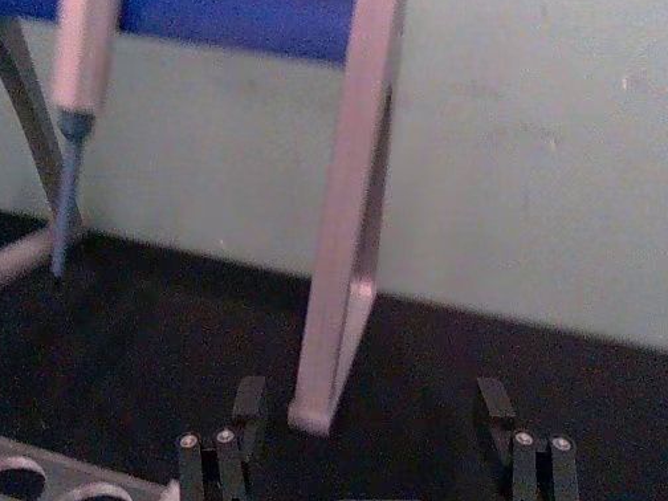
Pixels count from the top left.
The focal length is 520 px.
**What's the camera's distance to the spot at (x=509, y=236)?**
approximately 421 millimeters

**Could you check which is nearer to the camera, the spot at (x=125, y=43) or the spot at (x=361, y=420)?**
the spot at (x=361, y=420)

**Compare the depth of the spot at (x=174, y=382) and the spot at (x=248, y=300). Which is farther?**
the spot at (x=248, y=300)

**What distance separates the spot at (x=16, y=149) from the camera?**
approximately 504 millimeters

**distance from camera to the spot at (x=460, y=288)?**
approximately 449 millimeters

